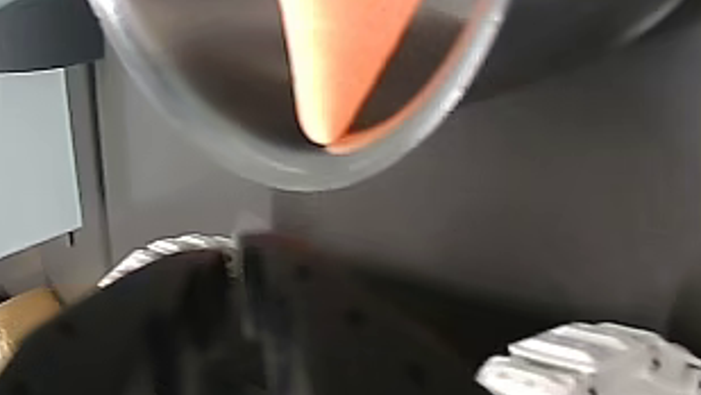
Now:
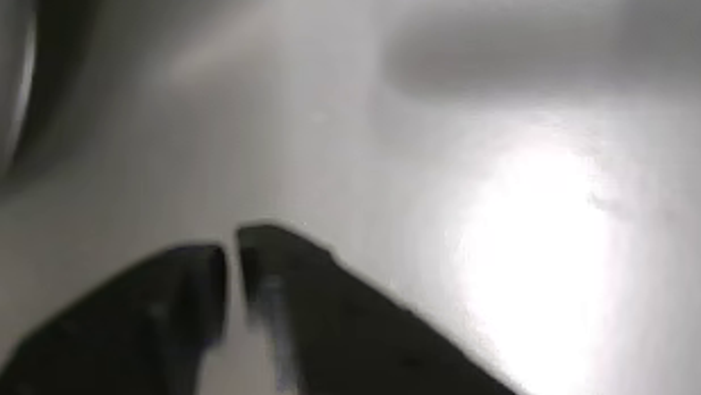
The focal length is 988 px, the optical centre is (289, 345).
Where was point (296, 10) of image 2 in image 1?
out of view
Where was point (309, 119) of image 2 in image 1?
out of view
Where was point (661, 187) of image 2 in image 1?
out of view
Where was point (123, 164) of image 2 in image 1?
out of view
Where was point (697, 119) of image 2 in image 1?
out of view
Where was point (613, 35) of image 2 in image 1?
out of view
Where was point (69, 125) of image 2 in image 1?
out of view
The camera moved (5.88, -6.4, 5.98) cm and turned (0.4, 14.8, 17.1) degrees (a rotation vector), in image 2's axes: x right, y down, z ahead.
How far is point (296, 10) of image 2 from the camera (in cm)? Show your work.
Match in image 1: out of view, so can't triangulate
Estimated depth ≈ 13.4 cm
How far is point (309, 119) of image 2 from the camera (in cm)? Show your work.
Match in image 1: out of view, so can't triangulate
Estimated depth ≈ 14.6 cm
